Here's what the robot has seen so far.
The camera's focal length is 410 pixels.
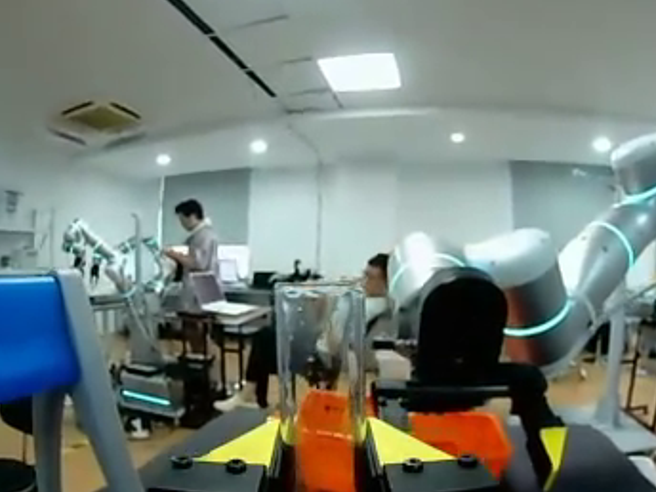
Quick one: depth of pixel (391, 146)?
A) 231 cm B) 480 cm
B)
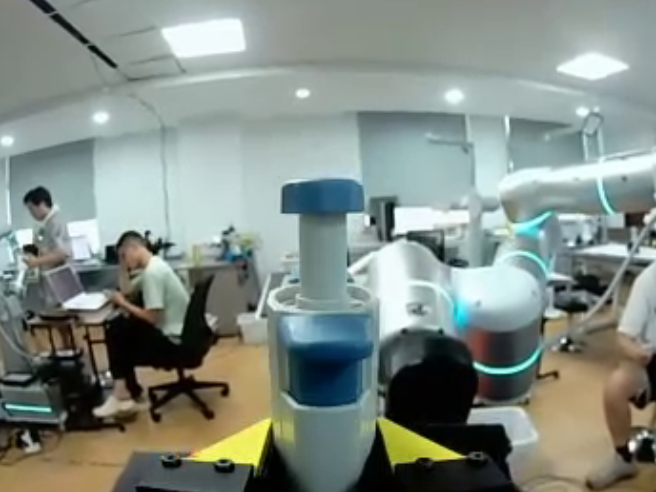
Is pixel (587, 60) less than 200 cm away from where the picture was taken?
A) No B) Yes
A)
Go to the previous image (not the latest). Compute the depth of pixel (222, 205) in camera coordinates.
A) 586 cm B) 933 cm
A)
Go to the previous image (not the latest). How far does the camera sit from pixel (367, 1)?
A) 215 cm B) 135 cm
A)
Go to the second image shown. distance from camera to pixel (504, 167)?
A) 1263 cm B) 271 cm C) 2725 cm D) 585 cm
D)
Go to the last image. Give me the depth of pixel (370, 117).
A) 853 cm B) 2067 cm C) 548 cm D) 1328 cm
C)
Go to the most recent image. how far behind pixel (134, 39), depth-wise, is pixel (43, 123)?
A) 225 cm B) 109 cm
B)
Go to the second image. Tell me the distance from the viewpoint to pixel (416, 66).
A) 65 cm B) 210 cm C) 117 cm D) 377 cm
D)
